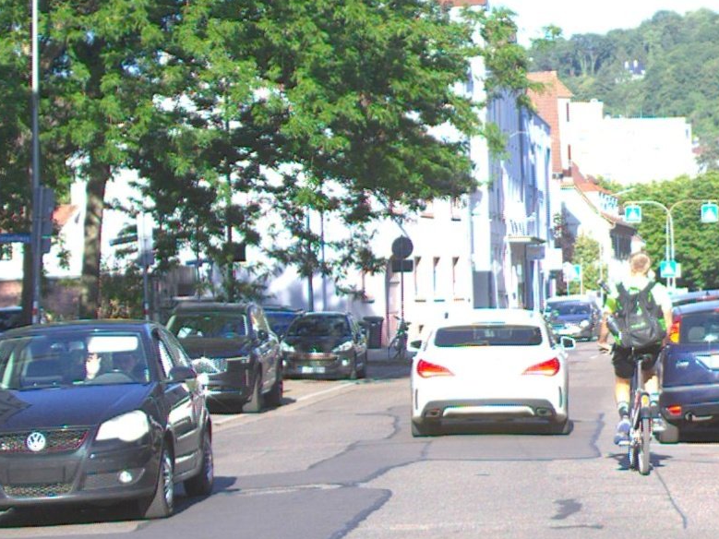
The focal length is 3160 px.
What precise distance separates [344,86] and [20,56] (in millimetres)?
6139

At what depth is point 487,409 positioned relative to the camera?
3432cm

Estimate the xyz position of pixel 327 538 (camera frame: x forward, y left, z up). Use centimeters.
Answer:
(2033, 21, -172)

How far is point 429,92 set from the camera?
2530 inches

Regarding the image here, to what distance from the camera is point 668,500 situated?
23.2 m

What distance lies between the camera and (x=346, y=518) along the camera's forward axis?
73.1 feet

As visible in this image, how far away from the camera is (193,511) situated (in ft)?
75.8

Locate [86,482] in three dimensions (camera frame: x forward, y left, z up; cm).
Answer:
(2235, 192, -149)

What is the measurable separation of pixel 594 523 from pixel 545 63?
43.5m

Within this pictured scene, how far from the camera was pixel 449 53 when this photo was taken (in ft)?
208

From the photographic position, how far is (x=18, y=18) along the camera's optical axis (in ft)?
184

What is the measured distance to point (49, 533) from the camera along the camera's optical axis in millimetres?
23153

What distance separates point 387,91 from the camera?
57336mm

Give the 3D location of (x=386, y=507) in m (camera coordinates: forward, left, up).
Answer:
(23.29, -0.20, -1.74)
